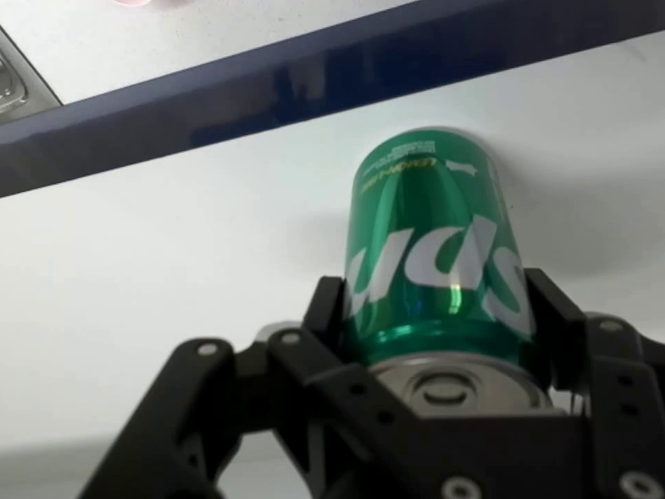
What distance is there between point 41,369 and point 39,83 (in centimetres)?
77.4

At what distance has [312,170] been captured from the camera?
0.671 feet

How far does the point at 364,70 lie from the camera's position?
20.0 centimetres

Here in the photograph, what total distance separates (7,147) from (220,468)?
216mm

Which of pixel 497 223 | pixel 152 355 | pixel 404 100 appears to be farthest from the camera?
pixel 152 355

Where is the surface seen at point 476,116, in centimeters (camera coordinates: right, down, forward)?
(5.3, -4.9, 18.7)

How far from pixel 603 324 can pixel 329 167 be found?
0.115 meters

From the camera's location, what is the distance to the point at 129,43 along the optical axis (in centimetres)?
85.3

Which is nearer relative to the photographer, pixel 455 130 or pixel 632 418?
pixel 632 418

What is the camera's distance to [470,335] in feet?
0.409

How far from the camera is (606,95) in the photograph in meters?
0.181

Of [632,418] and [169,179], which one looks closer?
[632,418]

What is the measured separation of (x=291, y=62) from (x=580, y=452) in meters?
0.190

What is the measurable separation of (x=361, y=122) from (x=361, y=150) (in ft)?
0.041

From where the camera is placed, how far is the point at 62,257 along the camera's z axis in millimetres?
245

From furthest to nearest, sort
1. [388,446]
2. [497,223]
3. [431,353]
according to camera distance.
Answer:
1. [497,223]
2. [431,353]
3. [388,446]

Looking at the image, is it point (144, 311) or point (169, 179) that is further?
point (144, 311)

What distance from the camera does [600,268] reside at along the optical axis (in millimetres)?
246

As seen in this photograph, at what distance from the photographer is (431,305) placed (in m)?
0.128

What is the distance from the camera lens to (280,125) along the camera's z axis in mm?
191

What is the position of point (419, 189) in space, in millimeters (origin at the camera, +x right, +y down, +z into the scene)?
(27, -19, 158)

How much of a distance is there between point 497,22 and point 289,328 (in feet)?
0.482

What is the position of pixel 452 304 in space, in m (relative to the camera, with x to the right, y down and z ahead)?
(0.030, 0.014, 0.128)
